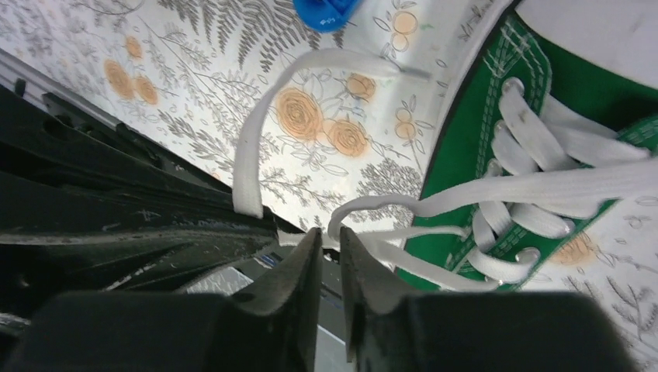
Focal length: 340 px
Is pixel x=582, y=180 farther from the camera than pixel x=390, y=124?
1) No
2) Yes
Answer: 1) No
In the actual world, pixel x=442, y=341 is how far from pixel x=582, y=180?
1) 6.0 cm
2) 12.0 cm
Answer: 2) 12.0 cm
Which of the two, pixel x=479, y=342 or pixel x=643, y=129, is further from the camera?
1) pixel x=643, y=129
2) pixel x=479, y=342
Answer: 1) pixel x=643, y=129
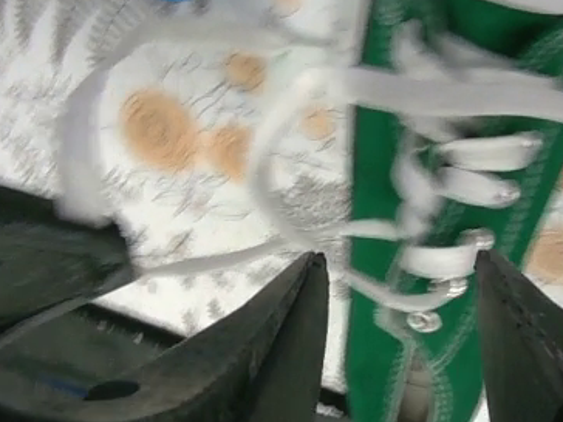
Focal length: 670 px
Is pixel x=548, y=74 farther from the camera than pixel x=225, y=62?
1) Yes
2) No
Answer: 2) No
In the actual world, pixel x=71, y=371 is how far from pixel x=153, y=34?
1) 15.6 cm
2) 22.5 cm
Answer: 2) 22.5 cm
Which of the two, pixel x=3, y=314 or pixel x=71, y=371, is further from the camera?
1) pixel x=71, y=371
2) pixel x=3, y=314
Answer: 1) pixel x=71, y=371
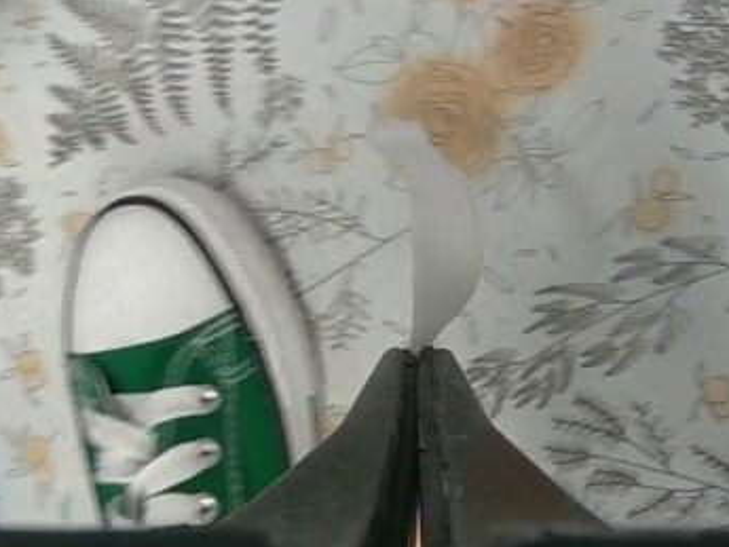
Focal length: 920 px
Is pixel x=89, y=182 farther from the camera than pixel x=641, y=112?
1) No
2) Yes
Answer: 2) Yes
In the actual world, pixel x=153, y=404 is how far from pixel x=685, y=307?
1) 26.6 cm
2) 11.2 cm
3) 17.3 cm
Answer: 3) 17.3 cm
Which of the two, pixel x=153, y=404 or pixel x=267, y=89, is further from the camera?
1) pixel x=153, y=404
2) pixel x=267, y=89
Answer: 2) pixel x=267, y=89
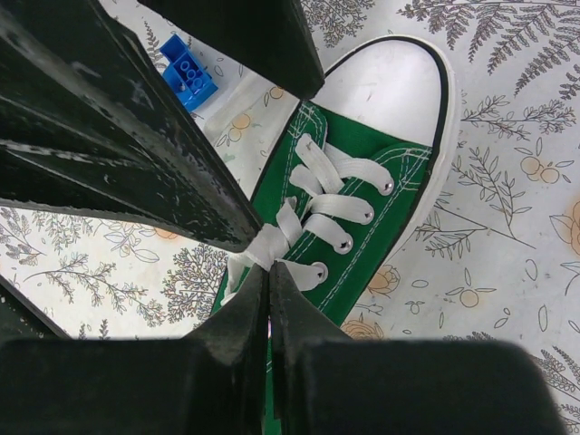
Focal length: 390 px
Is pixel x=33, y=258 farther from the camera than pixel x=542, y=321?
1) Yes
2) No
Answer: 1) Yes
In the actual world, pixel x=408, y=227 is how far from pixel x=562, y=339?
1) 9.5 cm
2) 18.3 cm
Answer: 1) 9.5 cm
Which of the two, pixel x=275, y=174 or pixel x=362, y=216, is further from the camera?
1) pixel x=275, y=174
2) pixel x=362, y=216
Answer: 1) pixel x=275, y=174
